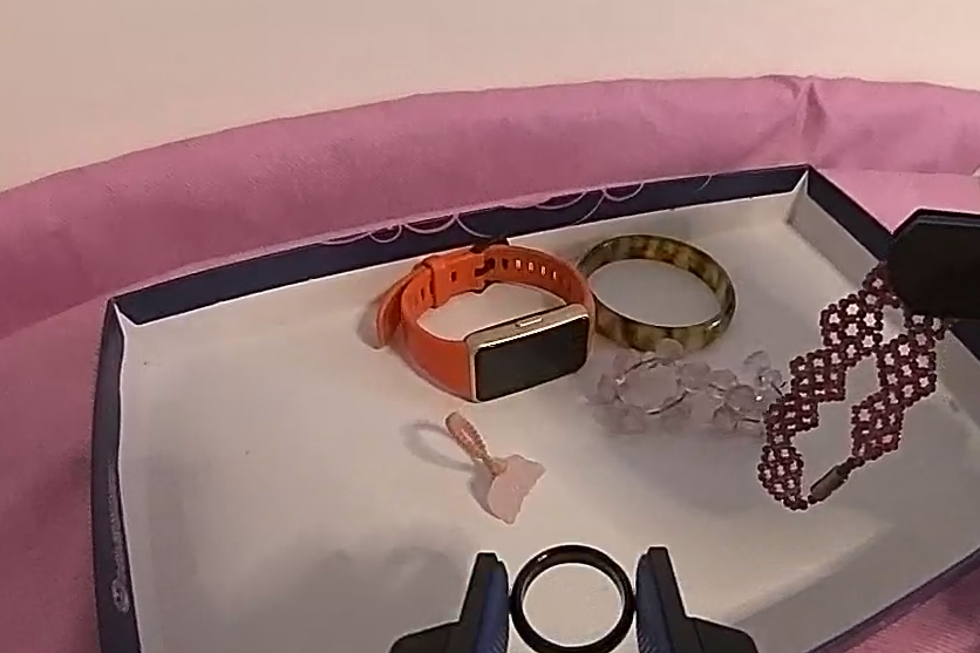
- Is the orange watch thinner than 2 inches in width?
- no
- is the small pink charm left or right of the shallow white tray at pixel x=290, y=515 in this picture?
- right
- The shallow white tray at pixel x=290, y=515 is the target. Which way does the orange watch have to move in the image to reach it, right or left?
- left
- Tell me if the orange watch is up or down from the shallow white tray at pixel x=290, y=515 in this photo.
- up
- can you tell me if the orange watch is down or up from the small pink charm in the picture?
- up
